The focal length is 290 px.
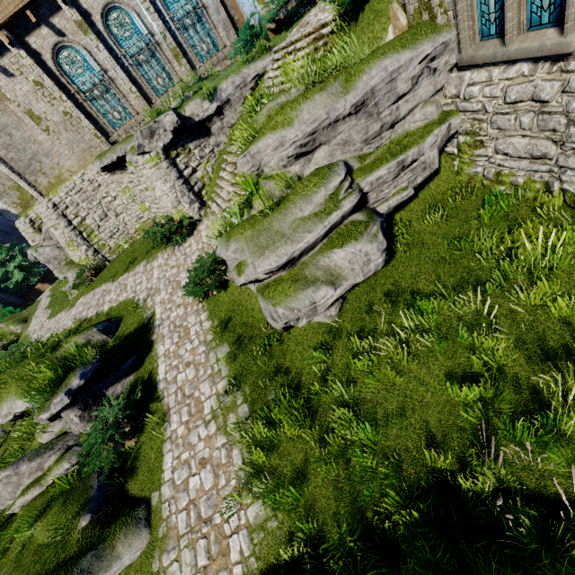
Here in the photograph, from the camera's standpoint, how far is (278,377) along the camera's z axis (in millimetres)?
6820

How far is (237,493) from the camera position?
539 cm

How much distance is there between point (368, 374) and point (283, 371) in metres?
2.09

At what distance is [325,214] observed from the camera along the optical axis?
19.8 ft

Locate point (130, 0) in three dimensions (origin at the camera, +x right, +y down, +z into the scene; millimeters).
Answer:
(-7464, -13666, 13688)

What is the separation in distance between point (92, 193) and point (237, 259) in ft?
48.0

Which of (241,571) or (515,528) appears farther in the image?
(241,571)

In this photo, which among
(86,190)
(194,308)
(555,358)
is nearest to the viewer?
(555,358)

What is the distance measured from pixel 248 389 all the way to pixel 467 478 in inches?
173

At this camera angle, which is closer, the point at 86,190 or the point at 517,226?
the point at 517,226

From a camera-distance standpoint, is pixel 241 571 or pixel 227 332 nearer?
pixel 241 571

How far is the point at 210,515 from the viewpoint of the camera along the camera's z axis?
17.7ft

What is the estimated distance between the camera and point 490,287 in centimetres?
568

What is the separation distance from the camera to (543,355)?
179 inches

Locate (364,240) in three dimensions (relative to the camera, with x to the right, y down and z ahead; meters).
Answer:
(1.62, -0.99, 6.05)

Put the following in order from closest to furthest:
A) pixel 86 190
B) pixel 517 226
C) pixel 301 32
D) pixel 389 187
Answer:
pixel 517 226, pixel 389 187, pixel 301 32, pixel 86 190

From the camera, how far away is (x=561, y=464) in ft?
12.1

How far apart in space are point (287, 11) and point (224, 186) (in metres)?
8.75

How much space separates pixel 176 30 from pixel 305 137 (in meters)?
14.0

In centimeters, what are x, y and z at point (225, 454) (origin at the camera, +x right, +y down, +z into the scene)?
(-128, 347, 599)

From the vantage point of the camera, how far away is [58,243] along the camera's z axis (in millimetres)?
18516

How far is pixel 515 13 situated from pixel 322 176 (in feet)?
14.1

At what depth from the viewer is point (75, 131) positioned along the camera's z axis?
1542 cm
